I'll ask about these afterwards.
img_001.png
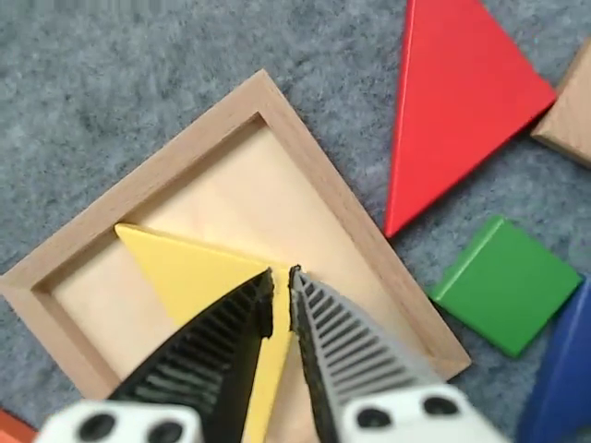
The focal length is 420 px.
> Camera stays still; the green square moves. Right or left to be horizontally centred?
Left.
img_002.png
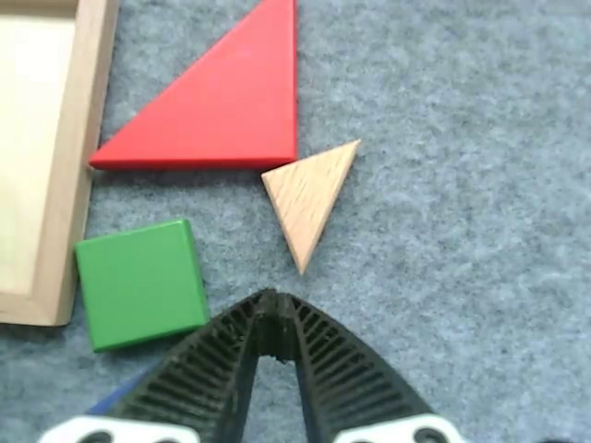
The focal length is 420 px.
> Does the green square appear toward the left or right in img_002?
Left.
